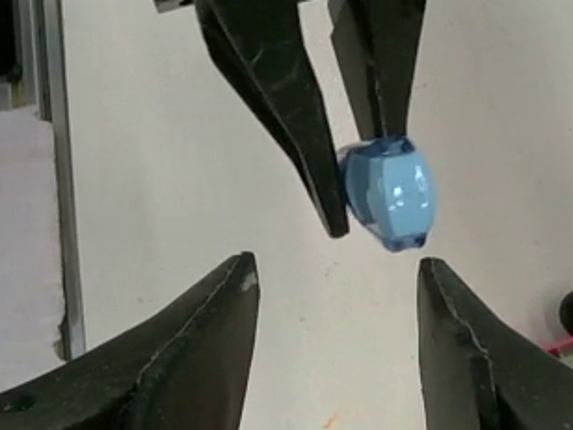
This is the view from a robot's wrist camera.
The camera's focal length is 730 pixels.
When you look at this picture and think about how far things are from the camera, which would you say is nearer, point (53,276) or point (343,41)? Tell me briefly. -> Point (343,41).
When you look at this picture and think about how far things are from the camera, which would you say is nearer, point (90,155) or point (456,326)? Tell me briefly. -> Point (456,326).
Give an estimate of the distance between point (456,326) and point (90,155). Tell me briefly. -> Close to 43.4cm.
